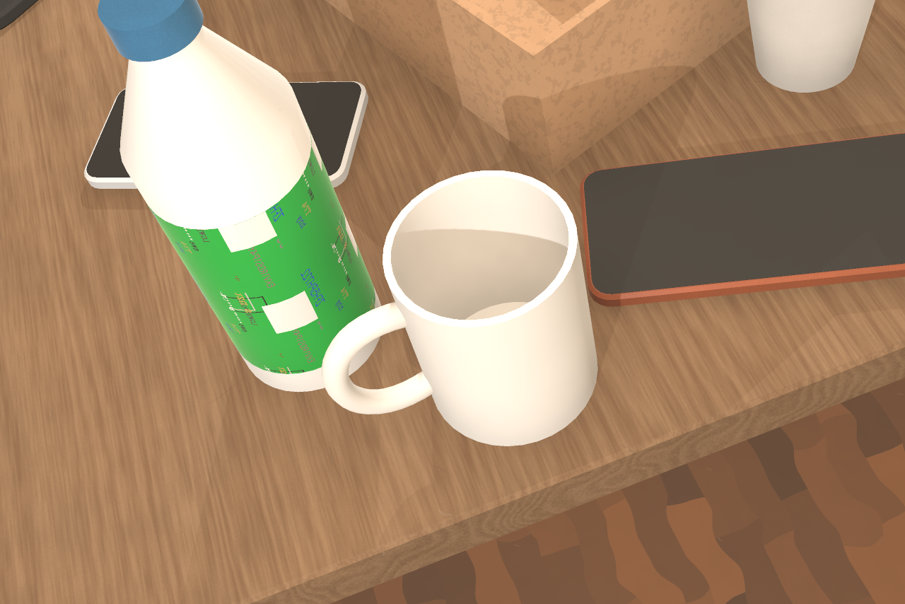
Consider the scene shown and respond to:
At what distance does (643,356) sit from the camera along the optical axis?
474 mm

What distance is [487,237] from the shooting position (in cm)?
46.1

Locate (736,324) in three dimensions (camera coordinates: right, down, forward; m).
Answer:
(0.117, 0.009, 0.475)

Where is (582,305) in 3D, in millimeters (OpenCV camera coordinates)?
(48, 1, 425)

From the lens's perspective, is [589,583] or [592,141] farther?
[589,583]

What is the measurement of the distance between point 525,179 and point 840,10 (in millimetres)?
172

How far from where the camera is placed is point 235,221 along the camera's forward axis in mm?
403

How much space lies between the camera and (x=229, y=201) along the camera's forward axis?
1.298ft

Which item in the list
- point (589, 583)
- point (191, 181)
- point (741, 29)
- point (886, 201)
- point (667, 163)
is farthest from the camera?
point (589, 583)

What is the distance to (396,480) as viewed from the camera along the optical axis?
46.3cm

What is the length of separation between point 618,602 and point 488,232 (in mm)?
908

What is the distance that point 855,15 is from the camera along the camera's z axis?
0.500m

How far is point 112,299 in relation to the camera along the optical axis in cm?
54.6

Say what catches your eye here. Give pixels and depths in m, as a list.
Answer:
- bottle (238,190): 0.393 m

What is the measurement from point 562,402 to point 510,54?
15.4 centimetres

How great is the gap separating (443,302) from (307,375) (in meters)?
0.066

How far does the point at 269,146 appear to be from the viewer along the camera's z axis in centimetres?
39.3

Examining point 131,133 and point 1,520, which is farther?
point 1,520
